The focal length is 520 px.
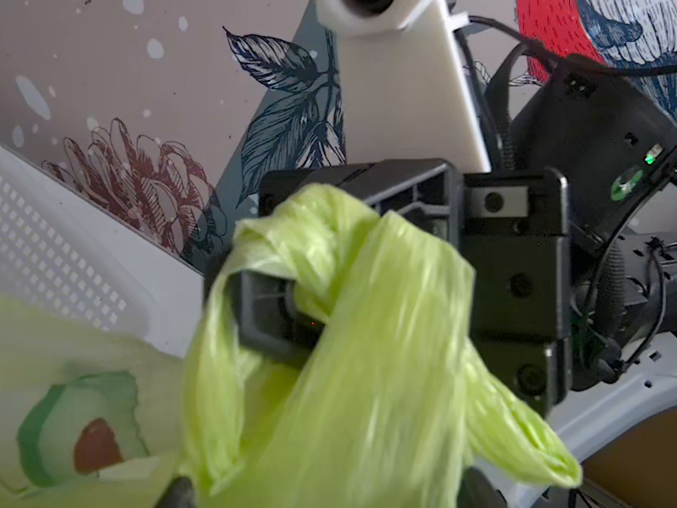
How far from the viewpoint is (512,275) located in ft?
0.505

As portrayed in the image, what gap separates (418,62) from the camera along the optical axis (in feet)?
0.540

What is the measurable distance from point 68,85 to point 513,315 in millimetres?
719

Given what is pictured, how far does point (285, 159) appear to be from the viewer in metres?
0.699

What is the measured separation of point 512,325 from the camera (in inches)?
6.05

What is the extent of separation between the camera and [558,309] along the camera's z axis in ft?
0.493

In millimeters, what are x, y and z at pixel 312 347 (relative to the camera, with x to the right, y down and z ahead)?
(-6, 17, 108)

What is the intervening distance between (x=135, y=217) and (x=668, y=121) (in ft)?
2.306

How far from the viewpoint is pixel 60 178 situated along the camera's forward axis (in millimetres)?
745

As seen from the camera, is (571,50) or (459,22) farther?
(571,50)

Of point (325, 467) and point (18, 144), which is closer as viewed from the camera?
point (325, 467)

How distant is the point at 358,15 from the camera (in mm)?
159

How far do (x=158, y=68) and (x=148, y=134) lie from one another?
0.088 meters

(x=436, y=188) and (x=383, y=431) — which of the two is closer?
(x=383, y=431)

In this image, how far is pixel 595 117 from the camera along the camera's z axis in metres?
0.211

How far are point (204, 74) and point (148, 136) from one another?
0.396ft

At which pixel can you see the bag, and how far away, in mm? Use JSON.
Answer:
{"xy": [326, 390], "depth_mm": 99}

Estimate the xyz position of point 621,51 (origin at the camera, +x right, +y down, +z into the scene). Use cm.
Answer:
(33.0, -22.4, 60.3)
